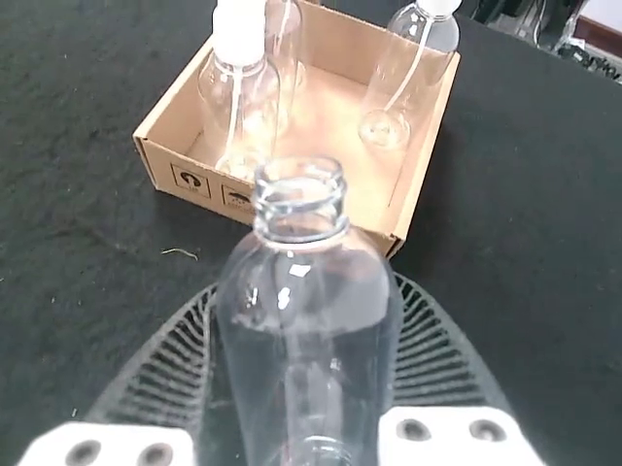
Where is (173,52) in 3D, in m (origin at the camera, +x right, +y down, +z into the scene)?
(-0.104, -0.137, 0.347)

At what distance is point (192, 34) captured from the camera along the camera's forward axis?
1.176 feet

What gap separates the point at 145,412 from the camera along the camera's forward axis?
83 mm

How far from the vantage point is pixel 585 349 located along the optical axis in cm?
26.9

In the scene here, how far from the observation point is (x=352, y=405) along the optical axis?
0.10 metres

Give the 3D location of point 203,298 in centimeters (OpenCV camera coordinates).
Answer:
(-2.7, 1.8, 11.5)

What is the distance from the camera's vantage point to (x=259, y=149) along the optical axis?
0.919 ft

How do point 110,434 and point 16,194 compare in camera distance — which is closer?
point 110,434

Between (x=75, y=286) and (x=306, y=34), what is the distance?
0.766 ft

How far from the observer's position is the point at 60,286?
25.2 centimetres

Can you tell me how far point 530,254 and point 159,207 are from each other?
0.804 feet

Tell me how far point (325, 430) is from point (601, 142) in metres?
0.36

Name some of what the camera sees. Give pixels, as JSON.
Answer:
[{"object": "uncapped clear bottle", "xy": [298, 209]}]

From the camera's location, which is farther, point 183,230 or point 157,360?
point 183,230

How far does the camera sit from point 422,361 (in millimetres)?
94

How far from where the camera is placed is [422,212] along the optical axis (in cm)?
30.1

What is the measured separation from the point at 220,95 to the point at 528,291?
22.2 centimetres
